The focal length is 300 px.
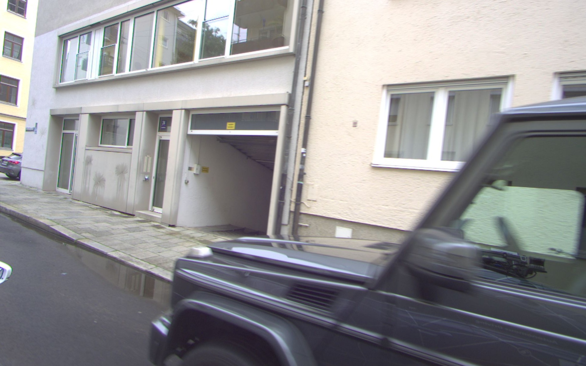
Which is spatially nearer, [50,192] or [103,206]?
[103,206]

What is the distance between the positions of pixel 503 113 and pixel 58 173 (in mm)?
14753

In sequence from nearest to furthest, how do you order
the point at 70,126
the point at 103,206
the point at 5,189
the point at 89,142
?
the point at 103,206
the point at 89,142
the point at 5,189
the point at 70,126

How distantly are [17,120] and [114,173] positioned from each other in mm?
22028

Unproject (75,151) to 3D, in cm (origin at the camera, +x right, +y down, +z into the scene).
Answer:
(-816, -142, 1124)

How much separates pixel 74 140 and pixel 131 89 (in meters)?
4.26

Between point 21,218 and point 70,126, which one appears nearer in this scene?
point 21,218

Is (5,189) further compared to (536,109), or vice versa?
(5,189)

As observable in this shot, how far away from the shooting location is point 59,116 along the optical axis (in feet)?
38.1

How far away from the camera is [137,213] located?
834cm

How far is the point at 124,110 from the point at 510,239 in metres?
10.0

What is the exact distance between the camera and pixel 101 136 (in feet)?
33.7

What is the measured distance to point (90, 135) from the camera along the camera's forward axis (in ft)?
33.1

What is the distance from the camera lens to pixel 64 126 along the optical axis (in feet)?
38.9

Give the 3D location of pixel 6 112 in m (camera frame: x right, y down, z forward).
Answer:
(-21.74, -5.76, 22.75)

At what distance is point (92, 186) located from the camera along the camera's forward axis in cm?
967

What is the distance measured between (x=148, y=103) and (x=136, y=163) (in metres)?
1.62

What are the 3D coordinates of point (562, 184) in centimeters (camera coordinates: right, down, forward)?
(180, -5, 201)

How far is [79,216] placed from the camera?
24.6ft

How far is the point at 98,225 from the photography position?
22.7ft

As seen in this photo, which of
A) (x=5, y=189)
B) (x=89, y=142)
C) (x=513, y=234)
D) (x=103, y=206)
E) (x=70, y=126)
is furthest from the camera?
(x=70, y=126)

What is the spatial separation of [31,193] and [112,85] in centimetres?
496

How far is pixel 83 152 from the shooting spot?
10.0m
